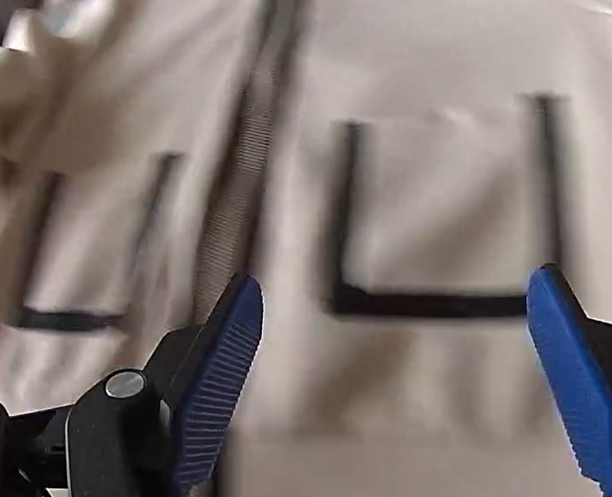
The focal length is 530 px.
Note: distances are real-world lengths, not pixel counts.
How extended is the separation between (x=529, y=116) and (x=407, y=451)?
18.4 centimetres

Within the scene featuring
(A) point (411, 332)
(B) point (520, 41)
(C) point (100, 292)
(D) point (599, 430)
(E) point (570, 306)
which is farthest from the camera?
(C) point (100, 292)

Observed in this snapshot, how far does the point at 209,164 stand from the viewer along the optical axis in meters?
0.333

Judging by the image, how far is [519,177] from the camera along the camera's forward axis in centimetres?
25.7

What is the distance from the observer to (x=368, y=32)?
33.6 cm

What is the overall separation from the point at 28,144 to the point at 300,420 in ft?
1.025

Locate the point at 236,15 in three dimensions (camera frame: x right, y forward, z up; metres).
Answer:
(-0.062, 0.407, 0.188)

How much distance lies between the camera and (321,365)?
0.246 metres

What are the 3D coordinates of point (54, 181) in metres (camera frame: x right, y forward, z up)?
(-0.200, 0.386, 0.045)

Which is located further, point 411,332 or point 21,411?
point 21,411

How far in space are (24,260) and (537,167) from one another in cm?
35.1

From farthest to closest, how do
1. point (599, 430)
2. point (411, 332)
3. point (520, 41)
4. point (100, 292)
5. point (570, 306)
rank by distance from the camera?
1. point (100, 292)
2. point (520, 41)
3. point (411, 332)
4. point (570, 306)
5. point (599, 430)

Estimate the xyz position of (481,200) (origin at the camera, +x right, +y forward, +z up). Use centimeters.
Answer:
(8.9, 26.0, 2.3)

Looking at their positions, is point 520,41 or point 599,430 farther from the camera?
point 520,41

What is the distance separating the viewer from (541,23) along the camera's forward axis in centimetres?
27.6

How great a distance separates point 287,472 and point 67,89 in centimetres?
37.2

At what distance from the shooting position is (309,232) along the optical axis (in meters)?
0.283

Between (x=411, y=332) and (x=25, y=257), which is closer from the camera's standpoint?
(x=411, y=332)

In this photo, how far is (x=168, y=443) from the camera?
0.076 m

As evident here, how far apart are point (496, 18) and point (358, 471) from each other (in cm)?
27.2

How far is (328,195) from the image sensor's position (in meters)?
0.290

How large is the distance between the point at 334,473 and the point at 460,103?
8.00 inches

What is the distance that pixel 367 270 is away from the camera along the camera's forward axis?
0.263 m
